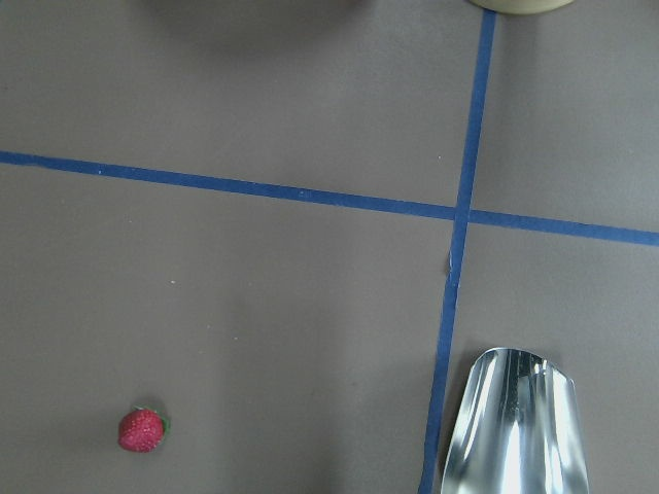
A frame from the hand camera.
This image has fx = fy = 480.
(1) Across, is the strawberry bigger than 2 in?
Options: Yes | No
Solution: No
